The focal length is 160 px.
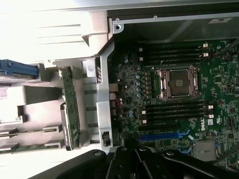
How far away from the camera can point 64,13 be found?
1.211 feet

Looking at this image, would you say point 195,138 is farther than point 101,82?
Yes

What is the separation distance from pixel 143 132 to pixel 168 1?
310mm

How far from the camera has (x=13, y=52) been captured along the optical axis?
0.372 metres

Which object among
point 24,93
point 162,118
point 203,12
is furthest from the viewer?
point 162,118

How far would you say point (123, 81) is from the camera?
13.93 inches

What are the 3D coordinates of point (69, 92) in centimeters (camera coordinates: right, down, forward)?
(-9.9, 0.6, 30.8)

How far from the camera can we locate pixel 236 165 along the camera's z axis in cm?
35.7

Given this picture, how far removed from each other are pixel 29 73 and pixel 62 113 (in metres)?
0.101

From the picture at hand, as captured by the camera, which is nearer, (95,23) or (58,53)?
(95,23)

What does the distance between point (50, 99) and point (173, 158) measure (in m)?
0.293

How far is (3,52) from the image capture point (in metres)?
0.373

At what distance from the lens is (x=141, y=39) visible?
0.324 m

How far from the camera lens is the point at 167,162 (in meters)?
0.095

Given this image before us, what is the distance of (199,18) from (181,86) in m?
0.172

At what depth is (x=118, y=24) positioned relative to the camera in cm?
20.5

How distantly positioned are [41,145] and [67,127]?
0.120 meters

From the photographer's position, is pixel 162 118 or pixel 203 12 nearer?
pixel 203 12

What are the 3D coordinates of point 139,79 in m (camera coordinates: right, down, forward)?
(0.045, -0.022, 0.353)

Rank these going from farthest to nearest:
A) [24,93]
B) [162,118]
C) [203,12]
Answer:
[162,118], [24,93], [203,12]

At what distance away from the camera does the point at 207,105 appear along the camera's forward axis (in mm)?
340

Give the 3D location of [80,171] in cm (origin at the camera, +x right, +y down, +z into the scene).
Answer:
(-2.2, 4.6, 8.7)

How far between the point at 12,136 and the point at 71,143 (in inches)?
6.74
